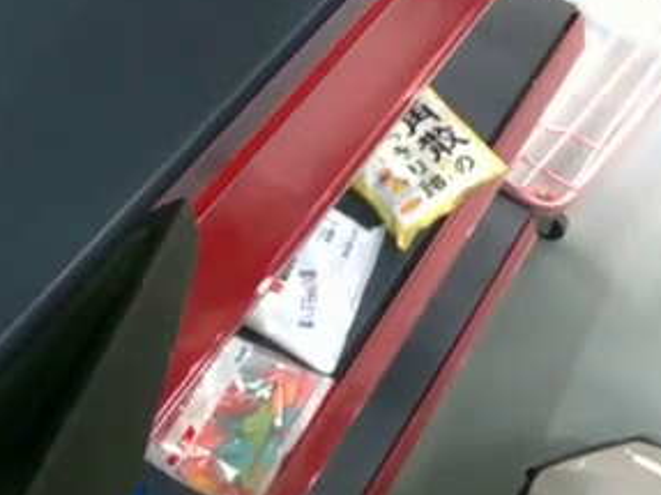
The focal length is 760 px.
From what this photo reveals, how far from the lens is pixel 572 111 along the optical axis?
4.279 feet

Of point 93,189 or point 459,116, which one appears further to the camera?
point 459,116

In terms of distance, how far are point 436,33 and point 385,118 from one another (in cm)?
4.0

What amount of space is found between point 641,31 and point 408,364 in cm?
82.8

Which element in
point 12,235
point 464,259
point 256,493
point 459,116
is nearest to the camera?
point 12,235

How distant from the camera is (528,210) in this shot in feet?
4.039

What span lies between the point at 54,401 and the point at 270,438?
0.511 meters

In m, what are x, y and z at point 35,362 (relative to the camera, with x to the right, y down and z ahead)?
(-0.036, 0.014, 0.099)

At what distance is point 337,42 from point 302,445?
42.9cm

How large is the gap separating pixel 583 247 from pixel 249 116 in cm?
117.3

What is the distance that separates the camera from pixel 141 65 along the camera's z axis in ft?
0.744

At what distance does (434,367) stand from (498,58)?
47.5 cm

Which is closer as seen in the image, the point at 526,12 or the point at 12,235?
the point at 12,235

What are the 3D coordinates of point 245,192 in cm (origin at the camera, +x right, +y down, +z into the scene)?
(-2.3, -1.5, 21.8)

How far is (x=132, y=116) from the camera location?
0.217 metres

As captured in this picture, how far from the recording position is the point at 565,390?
1173 mm

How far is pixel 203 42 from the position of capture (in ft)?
0.755

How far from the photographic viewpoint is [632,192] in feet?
4.410

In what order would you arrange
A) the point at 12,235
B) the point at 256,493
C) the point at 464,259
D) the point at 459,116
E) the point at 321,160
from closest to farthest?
the point at 12,235 < the point at 321,160 < the point at 256,493 < the point at 459,116 < the point at 464,259

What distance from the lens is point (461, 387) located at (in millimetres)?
1162

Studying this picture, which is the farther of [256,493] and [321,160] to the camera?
[256,493]

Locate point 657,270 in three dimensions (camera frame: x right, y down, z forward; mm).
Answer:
(585, 41, 1279)

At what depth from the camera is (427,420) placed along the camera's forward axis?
1073 millimetres
